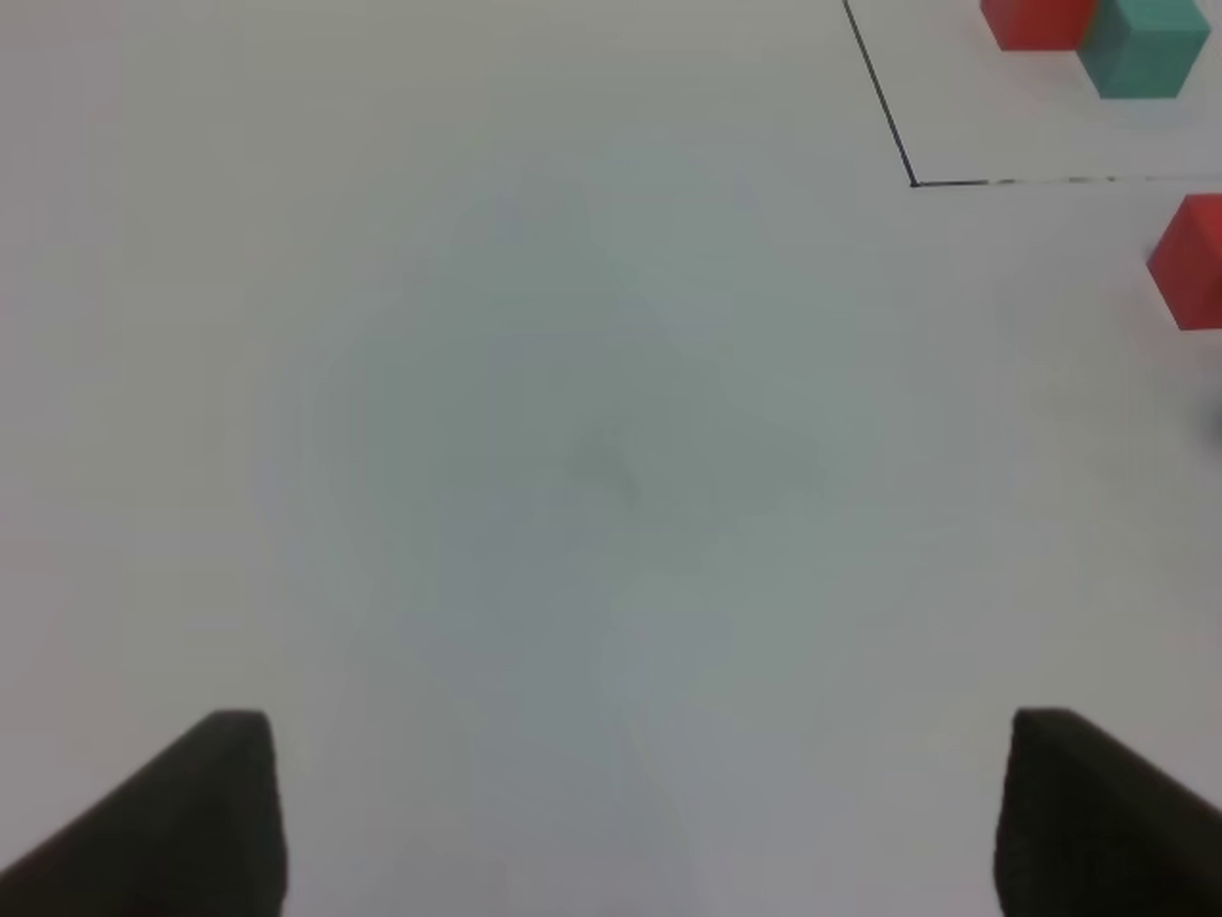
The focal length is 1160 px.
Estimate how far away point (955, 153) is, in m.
0.496
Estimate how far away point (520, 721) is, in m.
0.343
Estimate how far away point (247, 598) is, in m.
0.364
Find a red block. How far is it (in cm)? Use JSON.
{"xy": [1186, 266], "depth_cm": 43.8}
